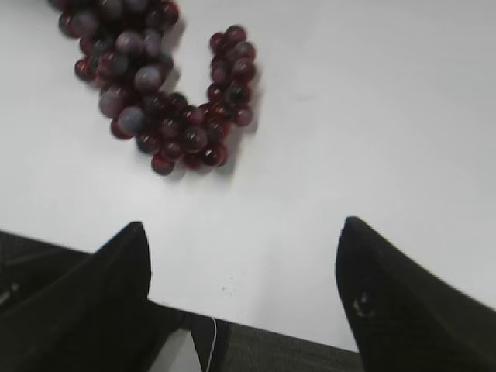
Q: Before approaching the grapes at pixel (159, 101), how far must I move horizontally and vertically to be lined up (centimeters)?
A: left: 5.6 cm, then up: 0.9 cm
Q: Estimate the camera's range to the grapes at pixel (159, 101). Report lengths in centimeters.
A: 25.9 cm
